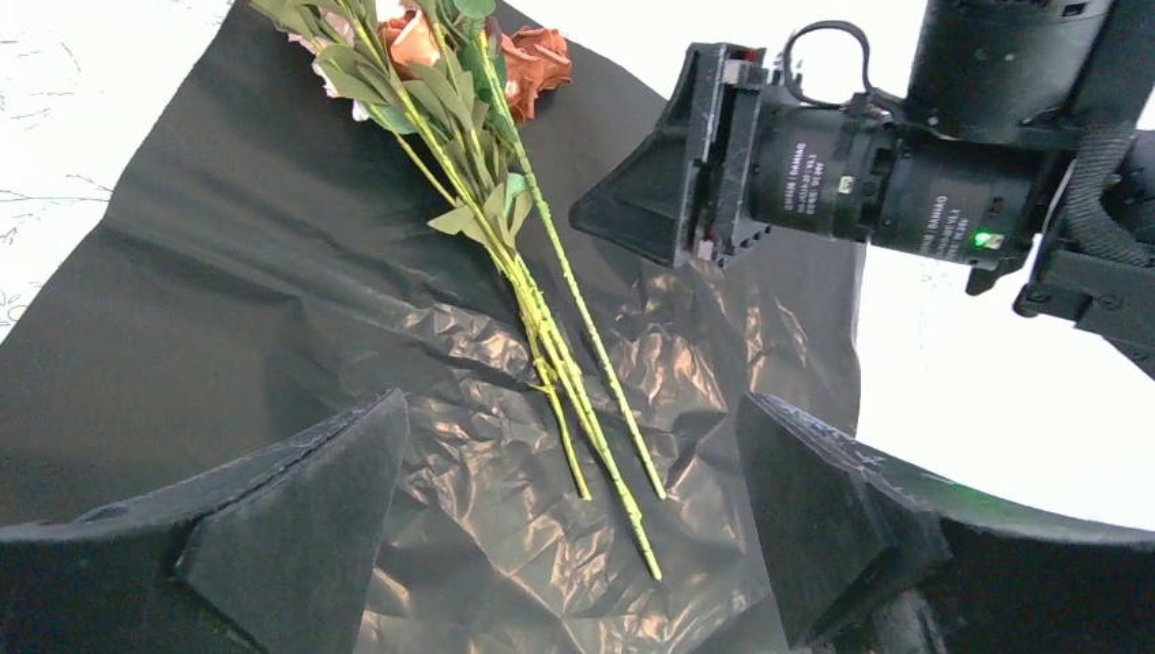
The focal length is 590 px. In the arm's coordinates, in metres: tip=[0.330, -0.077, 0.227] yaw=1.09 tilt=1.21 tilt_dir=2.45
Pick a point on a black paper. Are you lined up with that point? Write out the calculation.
Black paper: pixel (262, 293)
Spot straight below the gripper: (391, 456)
Offset right in the picture ≈ -0.076 m
Offset up in the picture ≈ 0.082 m
Picture right, in the arm's axes = (cos(yaw), sin(yaw)) = (cos(1.09), sin(1.09)) = (0.462, 0.887)
Picture up, in the arm's axes = (-sin(yaw), cos(yaw)) = (-0.887, 0.462)
Move = offset right × picture right + offset up × picture up = -0.076 × (0.462, 0.887) + 0.082 × (-0.887, 0.462) = (-0.108, -0.030) m
Goal = tip + move = (0.330, -0.077) + (-0.108, -0.030) = (0.222, -0.107) m
Length of the move = √((-0.108)² + (-0.030)²) = 0.112 m
Lined up (within 0.02 m)? 0.112 ≥ 0.02, so no
